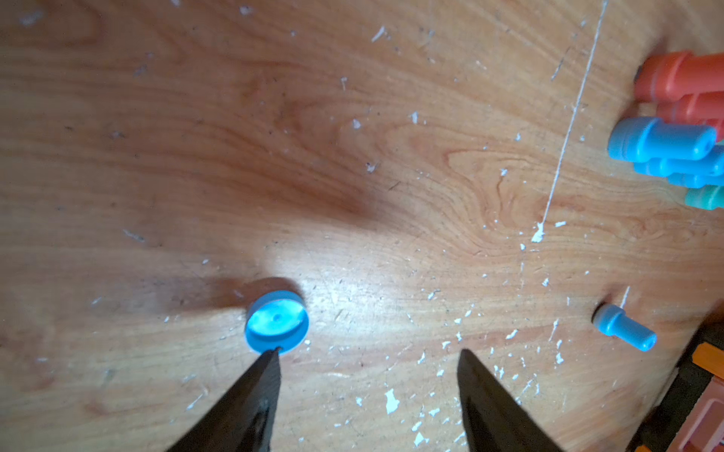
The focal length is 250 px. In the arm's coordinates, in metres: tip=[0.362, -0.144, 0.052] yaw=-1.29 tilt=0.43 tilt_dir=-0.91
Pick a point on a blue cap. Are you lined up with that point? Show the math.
Blue cap: at (277, 322)
Spot straight below the gripper: (338, 306)
Gap right in the image ≈ -0.029 m
Gap up in the image ≈ 0.002 m
Image right, in the arm's axes = (cos(yaw), sin(yaw)) = (cos(-1.29), sin(-1.29)) = (0.277, -0.961)
Image up, in the arm's axes = (-sin(yaw), cos(yaw)) = (0.961, 0.277)
Move = gap right × image right + gap up × image up = -0.029 × (0.277, -0.961) + 0.002 × (0.961, 0.277) = (-0.006, 0.028) m
New position = tip + move = (0.362, -0.144) + (-0.006, 0.028) = (0.356, -0.116) m
Length of the move = √((-0.006)² + 0.028²) = 0.029 m
Lined up (within 0.02 m)? 0.029 ≥ 0.02, so no
